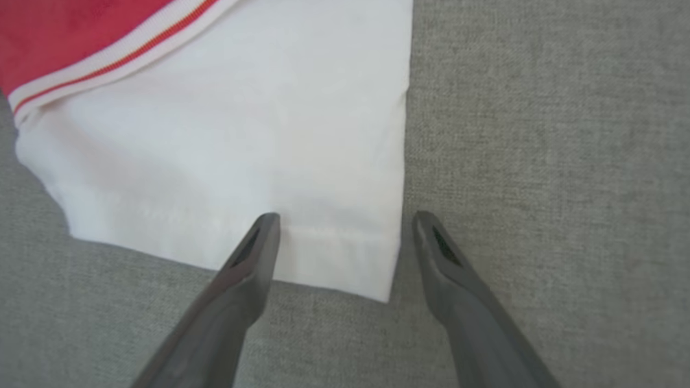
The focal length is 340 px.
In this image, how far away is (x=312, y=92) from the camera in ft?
0.369

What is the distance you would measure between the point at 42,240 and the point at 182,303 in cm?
6.5

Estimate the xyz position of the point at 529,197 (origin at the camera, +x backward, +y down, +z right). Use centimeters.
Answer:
(-9.3, 0.1, 5.2)

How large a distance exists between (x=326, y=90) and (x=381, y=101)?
0.064 feet

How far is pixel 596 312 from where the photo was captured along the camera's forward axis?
89 mm

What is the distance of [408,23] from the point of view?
0.357 ft

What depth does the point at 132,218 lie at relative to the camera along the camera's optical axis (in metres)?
0.119

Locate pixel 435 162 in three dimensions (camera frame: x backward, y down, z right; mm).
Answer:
(-100, -9, 27)

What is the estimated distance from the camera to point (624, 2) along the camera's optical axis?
0.095 meters

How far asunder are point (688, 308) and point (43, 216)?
213mm

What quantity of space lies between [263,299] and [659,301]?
0.344ft

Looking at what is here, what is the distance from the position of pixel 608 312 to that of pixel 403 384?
6.0 centimetres

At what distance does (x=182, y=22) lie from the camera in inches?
4.78

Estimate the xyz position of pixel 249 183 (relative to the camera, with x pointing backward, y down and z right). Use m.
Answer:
(-0.110, -0.003, -0.031)

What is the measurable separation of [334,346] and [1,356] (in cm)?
13.4

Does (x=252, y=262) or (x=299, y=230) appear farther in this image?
(x=299, y=230)

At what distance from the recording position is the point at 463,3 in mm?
107

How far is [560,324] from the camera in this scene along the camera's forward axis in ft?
0.296

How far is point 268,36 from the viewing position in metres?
0.120

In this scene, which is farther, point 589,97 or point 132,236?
point 132,236

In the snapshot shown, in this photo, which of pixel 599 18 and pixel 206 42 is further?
pixel 206 42
